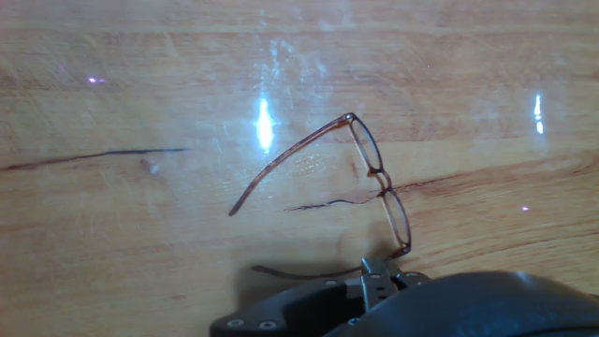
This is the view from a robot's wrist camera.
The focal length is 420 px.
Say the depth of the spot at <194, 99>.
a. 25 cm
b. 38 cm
b
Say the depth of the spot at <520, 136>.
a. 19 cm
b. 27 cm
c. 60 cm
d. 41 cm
d
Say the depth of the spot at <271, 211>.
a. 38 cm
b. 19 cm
a
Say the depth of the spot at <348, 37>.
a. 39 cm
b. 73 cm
a
